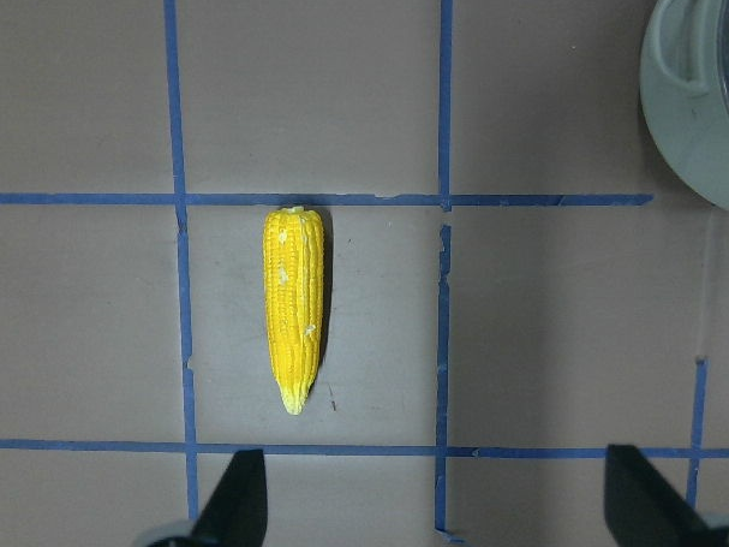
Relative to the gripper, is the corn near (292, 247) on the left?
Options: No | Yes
Yes
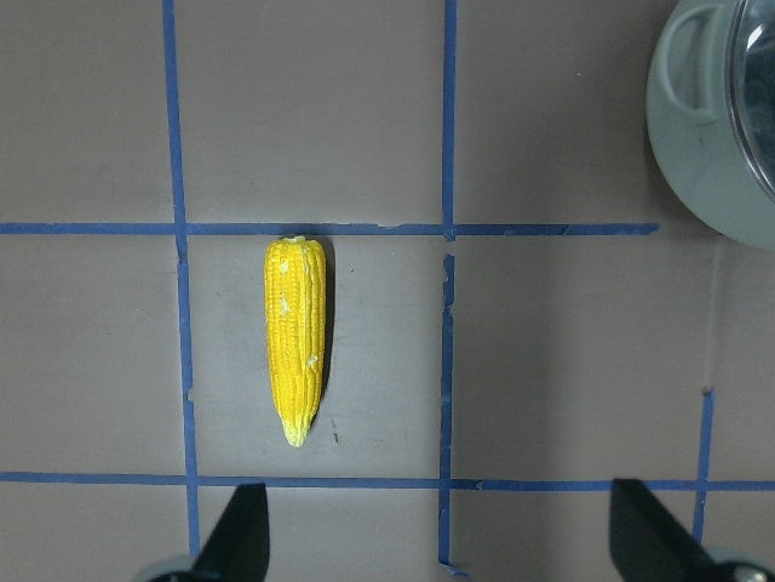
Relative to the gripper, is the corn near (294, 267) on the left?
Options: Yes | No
Yes
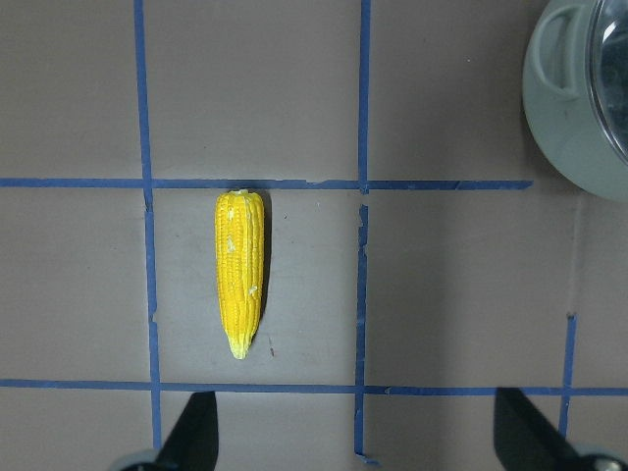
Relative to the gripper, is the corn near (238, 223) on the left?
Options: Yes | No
Yes
